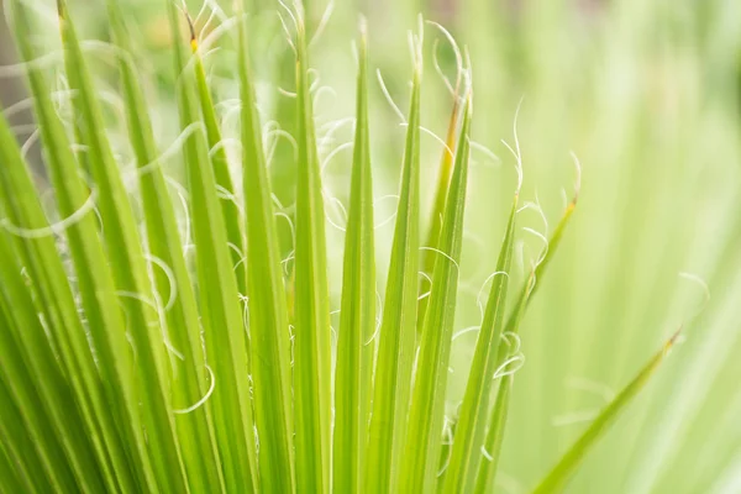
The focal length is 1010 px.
direct distance the narrow green blade seen at (309, 297)–pixel (320, 334) = 2.5 cm
the narrow green blade seen at (309, 297) distance from viewpoint = 55.5 cm
pixel (455, 214) / pixel (48, 378) distance = 23.4 cm
depth at pixel (455, 214) = 55.2 cm
lens-to-pixel (48, 378) distance = 53.4 cm
pixel (320, 334) depth from viewpoint = 56.6 cm
